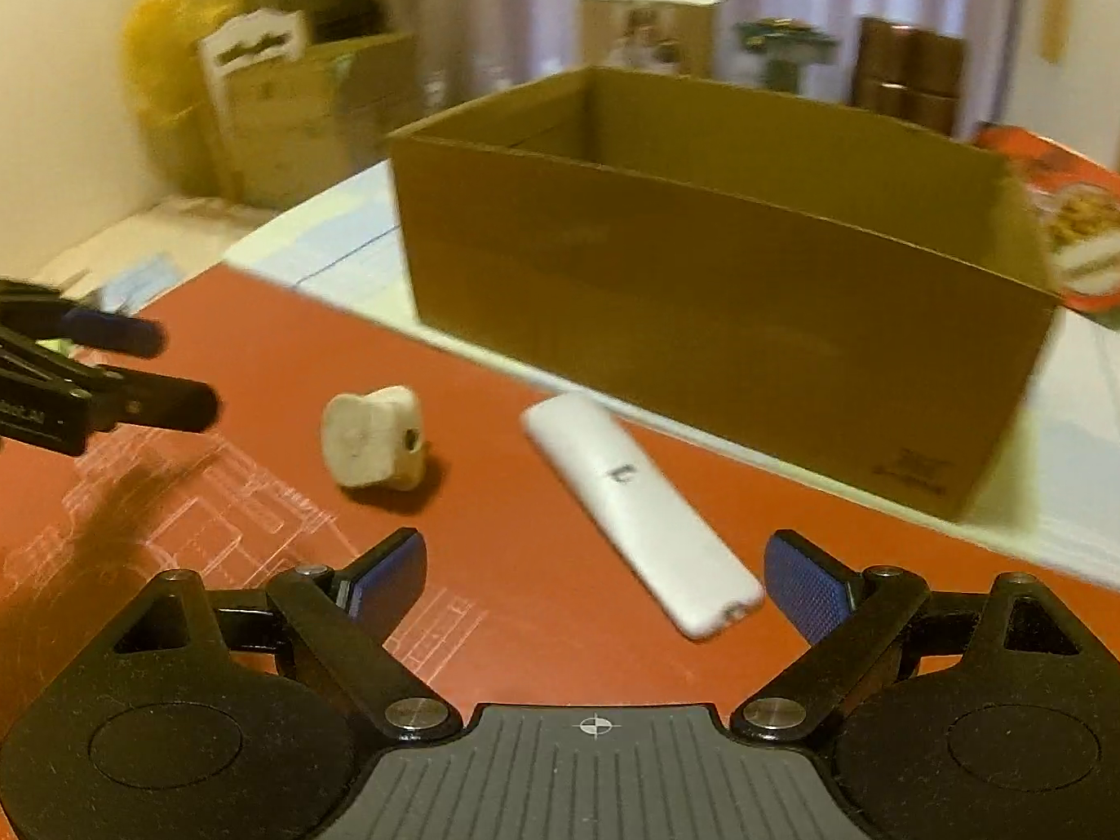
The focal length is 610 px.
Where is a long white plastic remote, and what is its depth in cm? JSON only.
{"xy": [657, 532], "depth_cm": 24.7}
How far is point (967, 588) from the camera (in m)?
0.227
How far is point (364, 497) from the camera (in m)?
0.272
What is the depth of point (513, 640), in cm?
21.8
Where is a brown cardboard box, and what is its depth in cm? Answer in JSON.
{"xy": [308, 123], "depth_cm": 106.8}
